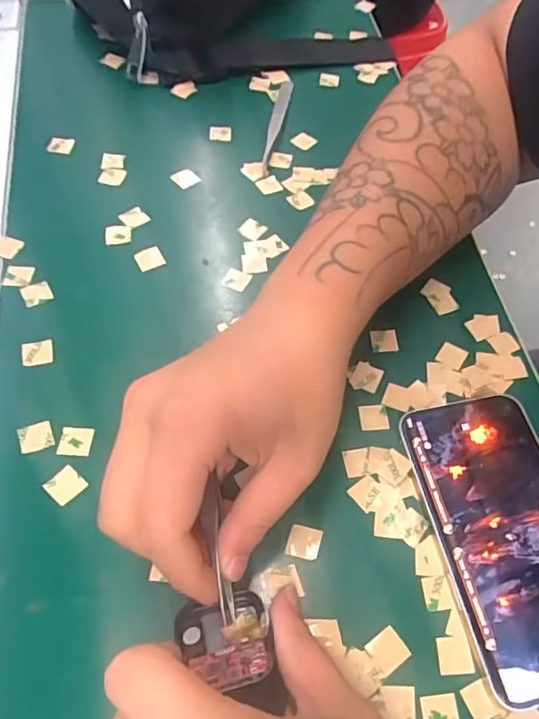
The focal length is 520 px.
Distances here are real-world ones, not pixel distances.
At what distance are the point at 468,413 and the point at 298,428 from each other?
0.112m

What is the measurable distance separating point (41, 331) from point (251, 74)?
0.279 meters

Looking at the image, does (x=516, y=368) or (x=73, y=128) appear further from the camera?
(x=73, y=128)

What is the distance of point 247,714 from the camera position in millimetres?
147

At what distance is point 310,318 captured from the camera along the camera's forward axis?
0.757 feet

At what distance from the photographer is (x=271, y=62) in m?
0.467

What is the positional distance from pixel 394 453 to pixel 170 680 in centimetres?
14.9

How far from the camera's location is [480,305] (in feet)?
1.046

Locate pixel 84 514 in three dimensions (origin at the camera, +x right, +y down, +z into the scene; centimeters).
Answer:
(-8.6, 7.8, 25.5)

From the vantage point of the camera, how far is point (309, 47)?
48.3 cm

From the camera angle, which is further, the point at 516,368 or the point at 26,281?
the point at 26,281

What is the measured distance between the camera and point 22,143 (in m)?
0.412

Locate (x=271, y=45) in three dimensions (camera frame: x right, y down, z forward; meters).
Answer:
(0.008, -0.251, 0.478)

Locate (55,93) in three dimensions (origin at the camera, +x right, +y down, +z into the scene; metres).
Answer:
(-0.150, -0.185, 0.441)

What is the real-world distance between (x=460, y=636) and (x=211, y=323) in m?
0.213

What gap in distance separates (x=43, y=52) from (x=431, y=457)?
46.0 cm

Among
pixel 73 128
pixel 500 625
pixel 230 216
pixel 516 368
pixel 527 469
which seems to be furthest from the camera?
pixel 73 128

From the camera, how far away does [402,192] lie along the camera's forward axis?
276 mm

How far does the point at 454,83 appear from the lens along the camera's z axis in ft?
0.998

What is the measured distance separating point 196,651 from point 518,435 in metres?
0.187

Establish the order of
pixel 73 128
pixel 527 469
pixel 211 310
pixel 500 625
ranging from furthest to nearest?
pixel 73 128
pixel 211 310
pixel 527 469
pixel 500 625

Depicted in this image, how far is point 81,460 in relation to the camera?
0.269m
